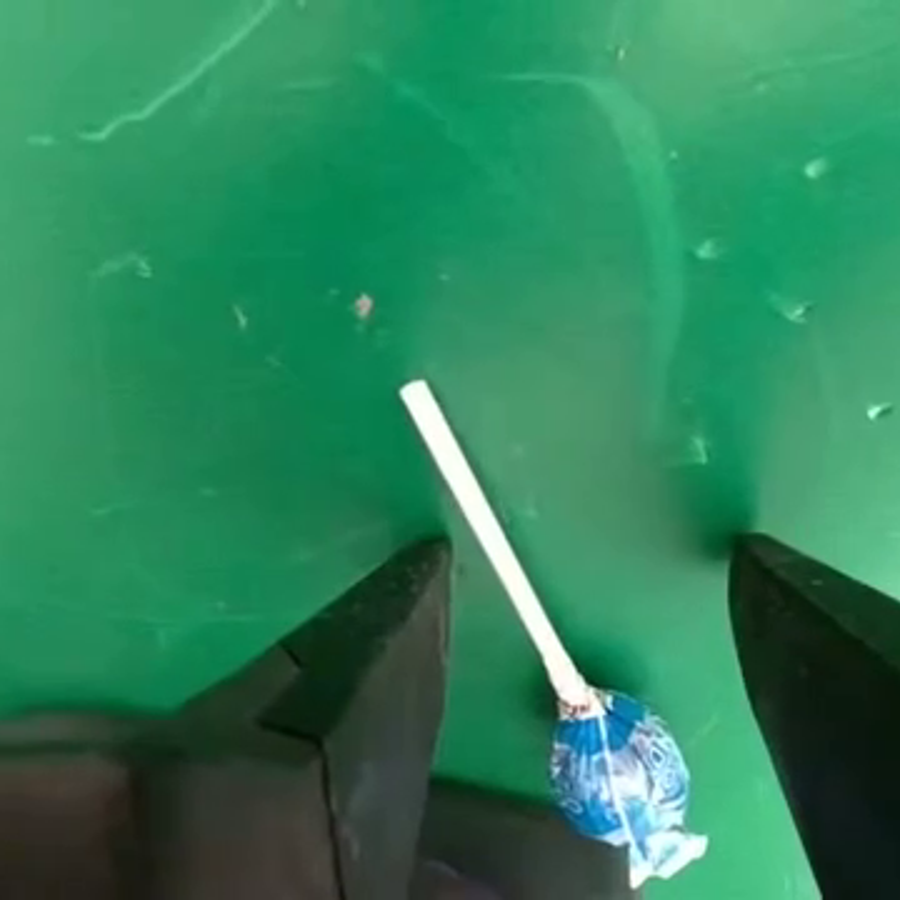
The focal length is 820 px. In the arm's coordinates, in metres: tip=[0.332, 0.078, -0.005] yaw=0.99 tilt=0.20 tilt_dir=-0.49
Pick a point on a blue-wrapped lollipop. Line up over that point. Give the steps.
Blue-wrapped lollipop: at (623, 773)
Where the gripper would land: (580, 586)
Error right in the image ≈ 0.006 m
Error up in the image ≈ -0.024 m
Image right, in the arm's axes = (cos(yaw), sin(yaw)) = (cos(0.99), sin(0.99)) = (0.549, 0.836)
Image up, in the arm's axes = (-sin(yaw), cos(yaw)) = (-0.836, 0.549)
Move = error right × image right + error up × image up = 0.006 × (0.549, 0.836) + (-0.024) × (-0.836, 0.549) = (0.023, -0.008) m
Goal = tip + move = (0.332, 0.078) + (0.023, -0.008) = (0.355, 0.070) m
Length of the move = √(0.023² + (-0.008)²) = 0.024 m
Lined up already (within 0.02 m)? 0.024 ≥ 0.02, so no
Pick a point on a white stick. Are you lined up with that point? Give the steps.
White stick: at (483, 523)
Where the gripper would land: (580, 586)
Error right in the image ≈ -0.014 m
Error up in the image ≈ 0.011 m
Image right, in the arm's axes = (cos(yaw), sin(yaw)) = (cos(0.99), sin(0.99)) = (0.549, 0.836)
Image up, in the arm's axes = (-sin(yaw), cos(yaw)) = (-0.836, 0.549)
Move = error right × image right + error up × image up = -0.014 × (0.549, 0.836) + 0.011 × (-0.836, 0.549) = (-0.017, -0.006) m
Goal = tip + move = (0.332, 0.078) + (-0.017, -0.006) = (0.315, 0.072) m
Length of the move = √((-0.017)² + (-0.006)²) = 0.018 m
Lined up (within 0.02 m)? 0.018 < 0.02, so yes
